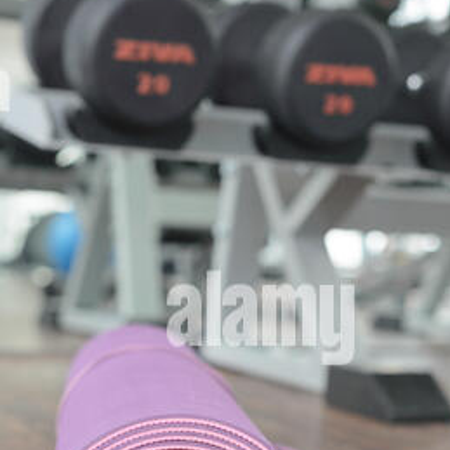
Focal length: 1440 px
The z-distance from the camera to the dumbbell at (306, 70) is 1.42 m.
The straight-line distance between pixel (108, 136) and the dumbbell at (306, 70) is 0.21 m.
Between pixel (181, 419) and pixel (195, 79), the one more in the foreground is pixel (181, 419).
The distance from the camera to pixel (438, 153) is 1.56 m.
